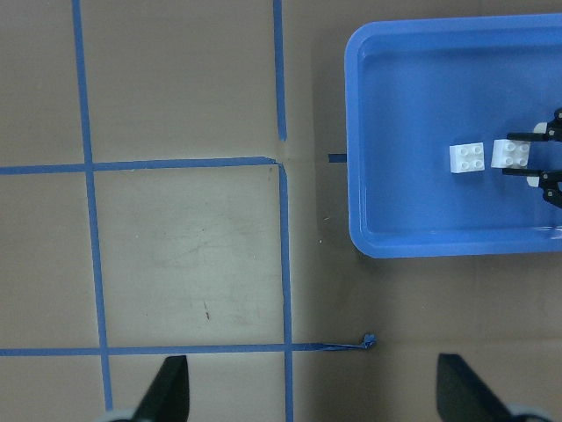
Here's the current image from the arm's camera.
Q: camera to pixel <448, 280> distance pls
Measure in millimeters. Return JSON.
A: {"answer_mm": 512}
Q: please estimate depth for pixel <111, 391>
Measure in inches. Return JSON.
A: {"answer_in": 21.3}
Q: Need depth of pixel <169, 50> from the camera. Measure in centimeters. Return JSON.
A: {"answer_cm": 48.9}
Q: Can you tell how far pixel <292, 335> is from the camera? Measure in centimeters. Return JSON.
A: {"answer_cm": 52.6}
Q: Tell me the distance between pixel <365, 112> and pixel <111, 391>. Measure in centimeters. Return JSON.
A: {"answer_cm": 48.8}
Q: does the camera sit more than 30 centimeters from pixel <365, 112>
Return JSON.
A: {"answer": true}
